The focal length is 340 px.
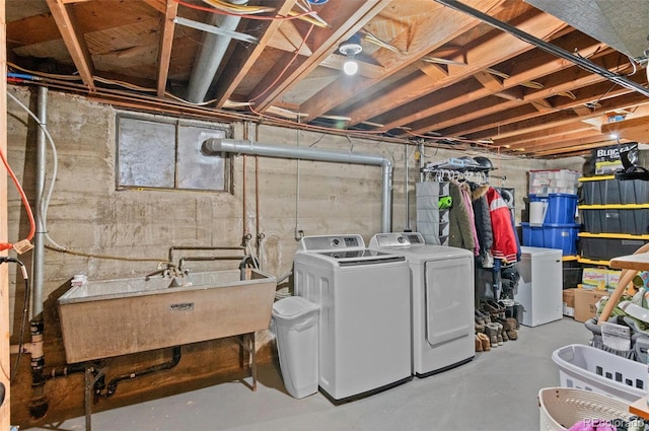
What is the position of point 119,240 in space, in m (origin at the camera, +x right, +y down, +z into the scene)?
(-1.61, 0.20, 2.68)

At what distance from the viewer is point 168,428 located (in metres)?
2.27

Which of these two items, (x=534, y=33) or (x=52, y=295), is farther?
(x=52, y=295)

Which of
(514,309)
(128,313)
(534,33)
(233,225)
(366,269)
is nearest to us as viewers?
(534,33)

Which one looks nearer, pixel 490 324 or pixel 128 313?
pixel 128 313

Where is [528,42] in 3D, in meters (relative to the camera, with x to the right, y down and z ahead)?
(0.99, -0.84, 1.65)

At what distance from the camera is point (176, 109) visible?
2.85 meters

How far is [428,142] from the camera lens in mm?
4277

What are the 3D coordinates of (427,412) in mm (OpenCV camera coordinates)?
(730, 1395, 2420)

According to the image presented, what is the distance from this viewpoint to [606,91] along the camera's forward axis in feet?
8.51

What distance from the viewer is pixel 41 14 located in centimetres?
190

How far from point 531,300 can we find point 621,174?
307cm

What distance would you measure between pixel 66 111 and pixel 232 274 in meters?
1.77

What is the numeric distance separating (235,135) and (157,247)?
3.92ft

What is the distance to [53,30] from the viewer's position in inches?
81.6

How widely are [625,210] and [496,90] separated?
10.3 ft

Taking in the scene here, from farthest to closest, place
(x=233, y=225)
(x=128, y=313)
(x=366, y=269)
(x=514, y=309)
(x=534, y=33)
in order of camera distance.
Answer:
(x=514, y=309), (x=233, y=225), (x=366, y=269), (x=128, y=313), (x=534, y=33)

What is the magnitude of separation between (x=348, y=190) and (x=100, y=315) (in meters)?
2.46

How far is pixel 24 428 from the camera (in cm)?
229

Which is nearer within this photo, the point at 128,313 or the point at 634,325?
the point at 634,325

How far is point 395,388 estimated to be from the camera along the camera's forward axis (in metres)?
2.75

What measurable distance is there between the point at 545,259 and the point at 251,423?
3.84 metres

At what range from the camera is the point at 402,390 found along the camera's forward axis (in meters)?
2.71
